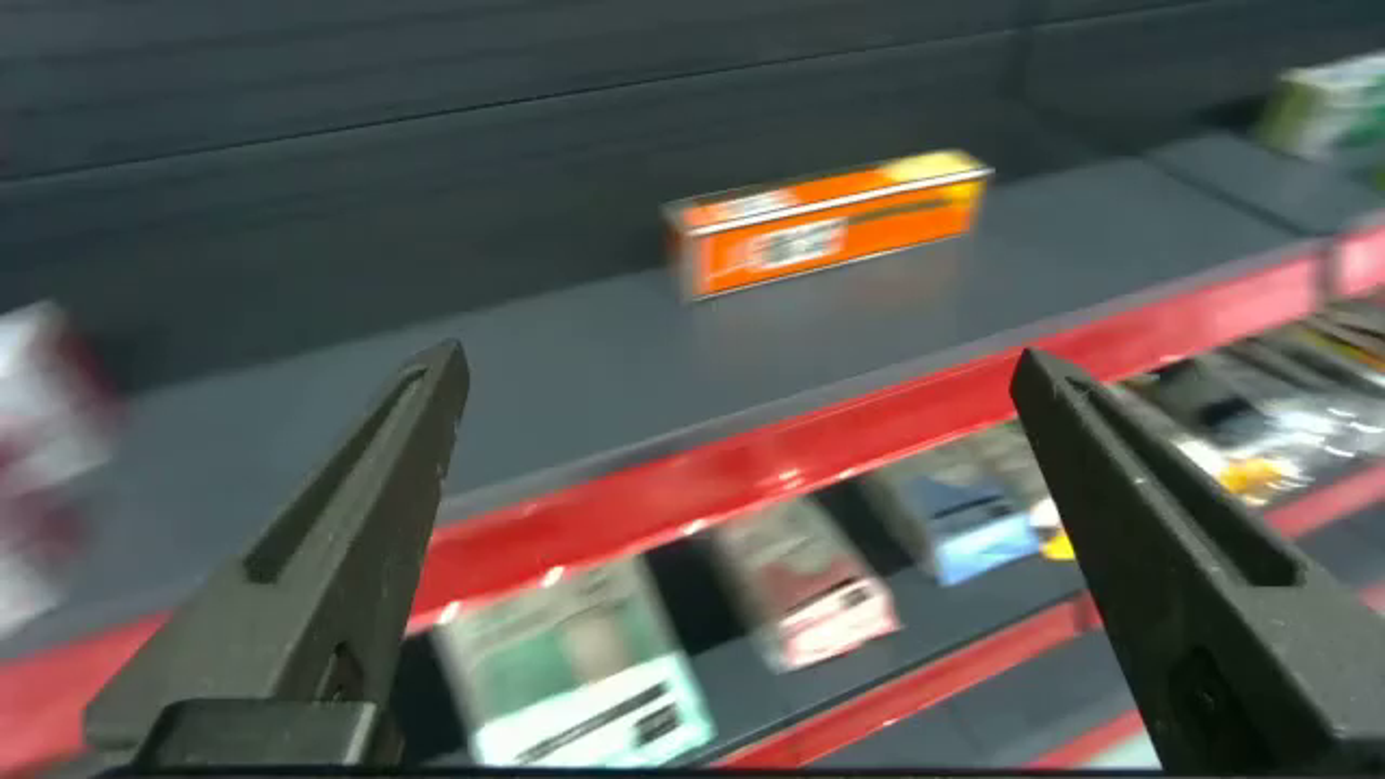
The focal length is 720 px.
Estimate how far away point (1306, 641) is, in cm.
7.6
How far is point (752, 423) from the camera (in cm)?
34.3
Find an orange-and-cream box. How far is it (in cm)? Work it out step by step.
Location: (762, 234)
Opposite edges: (824, 175), (841, 262)
Size in the image = √((841 - 824)² + (262 - 175)²) = 89 px
Actual size ≈ 5.2 cm
Distance = focal length × actual size / size in the image = 720 × 5.2 / 89 = 42.1 cm
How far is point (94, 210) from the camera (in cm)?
45.8
